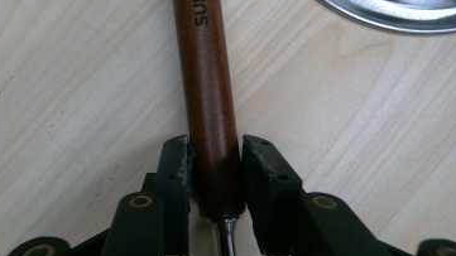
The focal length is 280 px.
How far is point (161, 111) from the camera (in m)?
0.116
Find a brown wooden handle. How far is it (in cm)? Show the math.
Position in the image: (211, 97)
Edges: (185, 107), (232, 101)
Size in the image = √((232 - 185)² + (107 - 101)²) = 47 px
True size ≈ 1.5 cm
Distance from the camera = focal length · true size / size in the image = 280 · 1.5 / 47 = 8.9 cm
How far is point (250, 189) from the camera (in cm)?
8.6
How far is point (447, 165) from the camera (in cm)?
11.4
